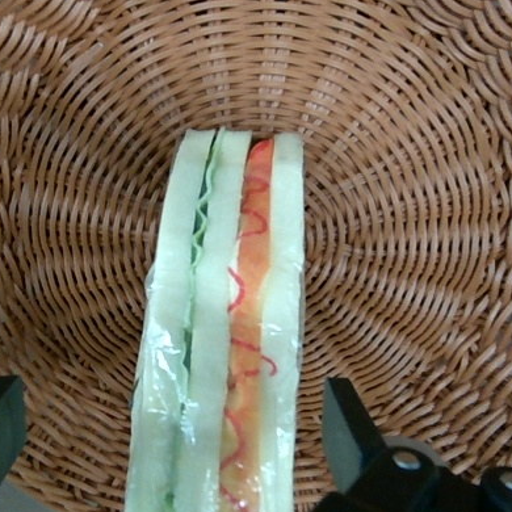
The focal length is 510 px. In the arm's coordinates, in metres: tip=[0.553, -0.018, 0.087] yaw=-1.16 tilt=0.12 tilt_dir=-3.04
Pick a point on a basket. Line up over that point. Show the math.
Basket: pixel (28, 163)
Spot straight below the gripper: (177, 385)
Error right in the picture ≈ -0.071 m
Error up in the picture ≈ 0.059 m
Picture right, in the arm's axes = (cos(yaw), sin(yaw)) = (cos(-1.16), sin(-1.16)) = (0.399, -0.917)
Picture up, in the arm's axes = (-sin(yaw), cos(yaw)) = (0.917, 0.399)
Move = error right · picture right + error up · picture up = -0.071 · (0.399, -0.917) + 0.059 · (0.917, 0.399) = (0.026, 0.089) m
New position = tip + move = (0.553, -0.018) + (0.026, 0.089) = (0.579, 0.071) m
Distance to move = √(0.026² + 0.089²) = 0.093 m
Lined up before moving (within 0.02 m)? 0.093 ≥ 0.02, so no
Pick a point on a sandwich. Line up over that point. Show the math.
Sandwich: pixel (225, 360)
Spot straight below the gripper: (177, 385)
Error right in the picture ≈ 0.016 m
Error up in the picture ≈ 0.011 m
Picture right, in the arm's axes = (cos(yaw), sin(yaw)) = (cos(-1.16), sin(-1.16)) = (0.399, -0.917)
Picture up, in the arm's axes = (-sin(yaw), cos(yaw)) = (0.917, 0.399)
Move = error right · picture right + error up · picture up = 0.016 · (0.399, -0.917) + 0.011 · (0.917, 0.399) = (0.016, -0.010) m
New position = tip + move = (0.553, -0.018) + (0.016, -0.010) = (0.569, -0.028) m
Distance to move = √(0.016² + (-0.010)²) = 0.019 m
Lined up before moving (within 0.02 m)? 0.019 < 0.02, so yes
